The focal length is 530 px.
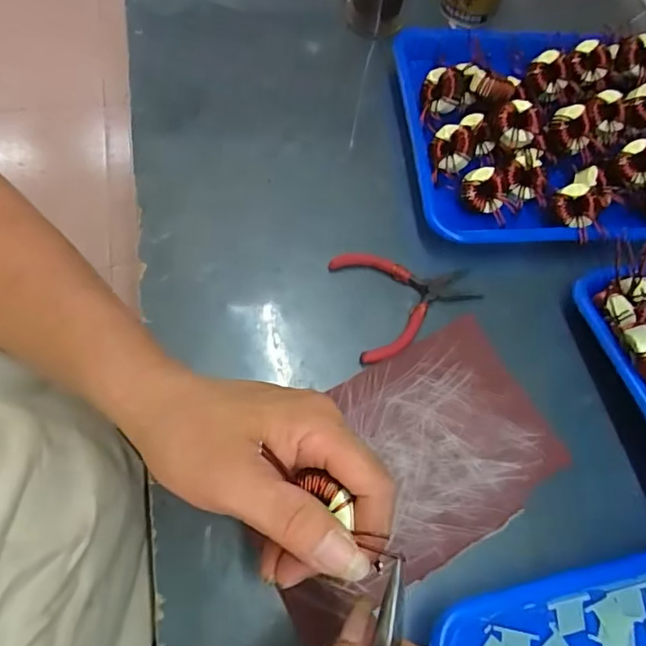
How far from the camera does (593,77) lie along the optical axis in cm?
51.3

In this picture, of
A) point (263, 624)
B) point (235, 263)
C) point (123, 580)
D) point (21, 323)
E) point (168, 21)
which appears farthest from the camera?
point (168, 21)

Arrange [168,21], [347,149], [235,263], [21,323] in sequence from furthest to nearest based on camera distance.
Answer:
[168,21], [347,149], [235,263], [21,323]

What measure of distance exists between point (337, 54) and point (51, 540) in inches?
19.62

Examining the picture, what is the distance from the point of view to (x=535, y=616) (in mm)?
335

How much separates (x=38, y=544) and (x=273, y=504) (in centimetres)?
16.3

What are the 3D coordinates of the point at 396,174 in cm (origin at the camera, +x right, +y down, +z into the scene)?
(6.7, -13.6, 48.3)

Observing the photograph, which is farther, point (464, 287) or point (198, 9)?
point (198, 9)

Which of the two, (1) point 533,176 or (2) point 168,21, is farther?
(2) point 168,21

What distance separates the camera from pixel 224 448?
23.0 cm

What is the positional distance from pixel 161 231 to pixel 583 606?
1.328ft

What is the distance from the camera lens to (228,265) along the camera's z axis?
1.433 feet

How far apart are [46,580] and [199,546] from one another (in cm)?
8.8

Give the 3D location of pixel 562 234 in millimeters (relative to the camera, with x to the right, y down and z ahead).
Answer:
(202, -75, 446)

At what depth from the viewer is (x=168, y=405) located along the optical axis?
245 millimetres

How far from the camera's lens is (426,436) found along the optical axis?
0.388 meters

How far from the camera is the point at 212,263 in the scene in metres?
0.434

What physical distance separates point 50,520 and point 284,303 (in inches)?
8.85

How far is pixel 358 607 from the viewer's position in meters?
0.241

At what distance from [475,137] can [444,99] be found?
0.155 feet

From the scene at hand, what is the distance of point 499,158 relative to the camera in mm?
477

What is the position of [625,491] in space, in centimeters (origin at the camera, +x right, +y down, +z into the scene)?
(23.0, 12.8, 40.1)

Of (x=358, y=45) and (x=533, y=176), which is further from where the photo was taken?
(x=358, y=45)
